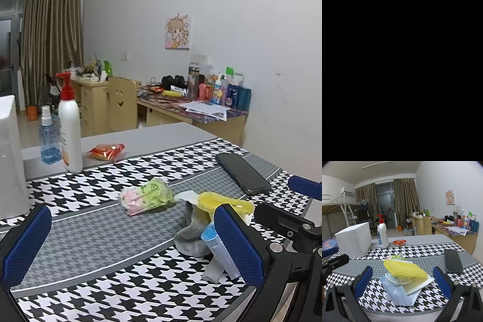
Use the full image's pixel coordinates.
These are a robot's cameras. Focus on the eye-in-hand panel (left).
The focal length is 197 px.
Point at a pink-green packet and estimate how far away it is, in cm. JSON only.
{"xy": [146, 195], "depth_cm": 29.7}
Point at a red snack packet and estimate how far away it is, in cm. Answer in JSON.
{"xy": [106, 151], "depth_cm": 44.3}
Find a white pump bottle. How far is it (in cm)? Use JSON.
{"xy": [69, 130], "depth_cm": 35.2}
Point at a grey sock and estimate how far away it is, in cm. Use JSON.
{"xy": [190, 233], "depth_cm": 21.9}
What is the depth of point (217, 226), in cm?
10.3
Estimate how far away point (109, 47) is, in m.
2.51
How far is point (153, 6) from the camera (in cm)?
158.0
